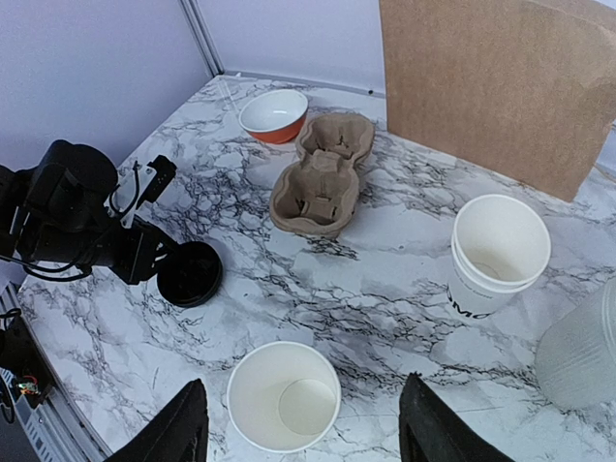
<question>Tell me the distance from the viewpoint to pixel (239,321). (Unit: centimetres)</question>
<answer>38</answer>
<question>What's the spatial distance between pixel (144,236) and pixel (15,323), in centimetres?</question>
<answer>41</answer>
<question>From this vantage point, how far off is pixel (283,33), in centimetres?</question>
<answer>61</answer>
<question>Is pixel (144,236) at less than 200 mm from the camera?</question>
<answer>No.</answer>
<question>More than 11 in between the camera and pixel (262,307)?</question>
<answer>Yes.</answer>
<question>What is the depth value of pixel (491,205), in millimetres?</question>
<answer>271</answer>
